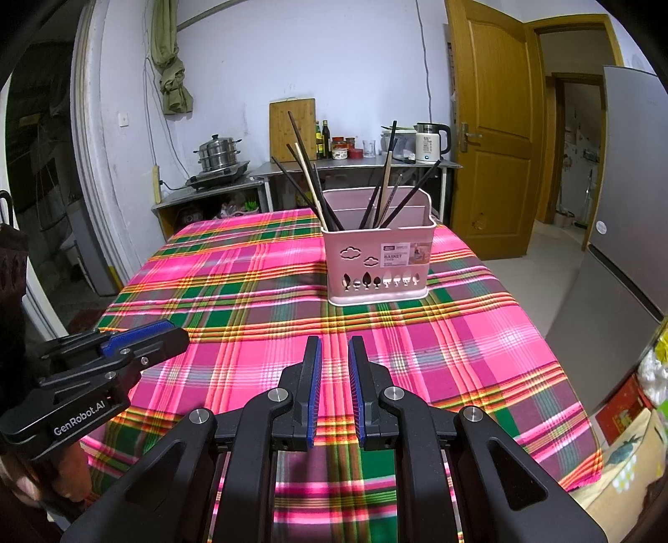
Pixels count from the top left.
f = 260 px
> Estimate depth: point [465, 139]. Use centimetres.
123.1 cm
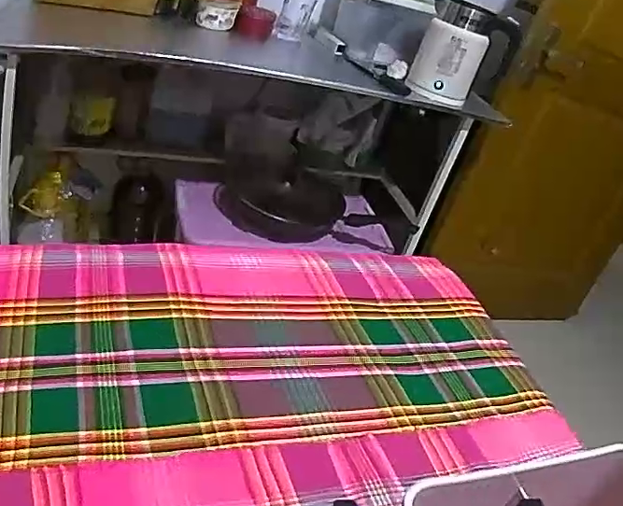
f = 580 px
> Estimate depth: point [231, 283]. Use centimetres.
51.9 cm
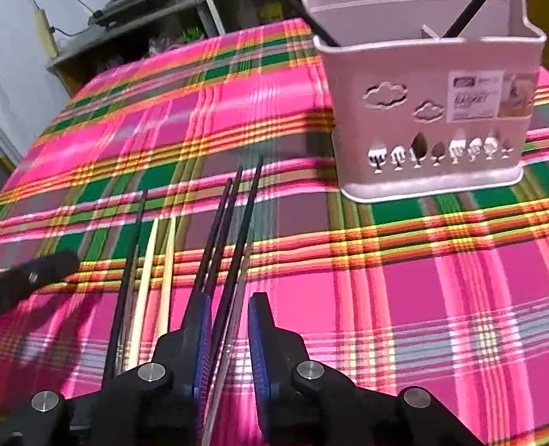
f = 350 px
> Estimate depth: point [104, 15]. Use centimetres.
105.1 cm
